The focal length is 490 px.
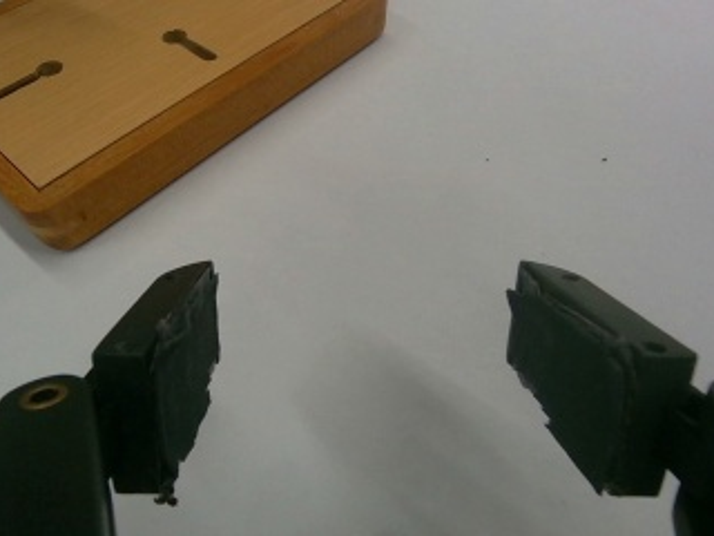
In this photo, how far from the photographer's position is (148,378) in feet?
0.211

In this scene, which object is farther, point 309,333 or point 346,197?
point 346,197

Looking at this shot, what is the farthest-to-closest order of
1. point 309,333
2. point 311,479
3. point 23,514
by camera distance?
1. point 309,333
2. point 311,479
3. point 23,514

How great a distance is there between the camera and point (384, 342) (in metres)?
0.143

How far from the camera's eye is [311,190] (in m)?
0.173

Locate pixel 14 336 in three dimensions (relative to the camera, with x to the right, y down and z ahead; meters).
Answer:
(-0.102, 0.020, 0.137)

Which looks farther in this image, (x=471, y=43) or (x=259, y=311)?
(x=471, y=43)

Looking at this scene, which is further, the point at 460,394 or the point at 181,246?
the point at 181,246

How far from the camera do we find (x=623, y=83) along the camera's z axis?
21.2 cm

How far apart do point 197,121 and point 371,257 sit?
76 millimetres

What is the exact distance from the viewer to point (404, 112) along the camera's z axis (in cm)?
19.7

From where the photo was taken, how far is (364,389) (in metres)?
0.135

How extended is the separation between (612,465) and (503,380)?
68 millimetres

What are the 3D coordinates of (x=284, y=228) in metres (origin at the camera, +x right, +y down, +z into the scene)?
(-0.025, -0.013, 0.163)

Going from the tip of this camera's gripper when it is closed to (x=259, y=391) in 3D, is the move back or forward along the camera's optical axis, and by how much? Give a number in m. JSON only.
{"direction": "forward", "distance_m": 0.020}

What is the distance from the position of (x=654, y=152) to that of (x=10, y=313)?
0.231 m

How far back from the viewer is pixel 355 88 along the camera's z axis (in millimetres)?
204

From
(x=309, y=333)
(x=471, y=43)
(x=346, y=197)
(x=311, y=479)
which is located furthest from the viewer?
(x=471, y=43)

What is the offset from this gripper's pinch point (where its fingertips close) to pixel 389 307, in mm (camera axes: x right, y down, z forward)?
(9, 5, 36)

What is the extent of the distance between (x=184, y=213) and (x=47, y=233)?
0.139 feet

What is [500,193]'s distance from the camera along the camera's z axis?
17.6cm

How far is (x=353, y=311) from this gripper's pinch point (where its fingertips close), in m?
0.036

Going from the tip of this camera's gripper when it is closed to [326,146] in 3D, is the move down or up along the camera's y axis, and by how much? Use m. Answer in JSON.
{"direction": "up", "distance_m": 0.053}

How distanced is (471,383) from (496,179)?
0.079 meters

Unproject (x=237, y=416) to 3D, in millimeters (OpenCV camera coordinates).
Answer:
(-32, 40, 129)

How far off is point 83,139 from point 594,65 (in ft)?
0.685

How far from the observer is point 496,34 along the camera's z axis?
22.9 cm
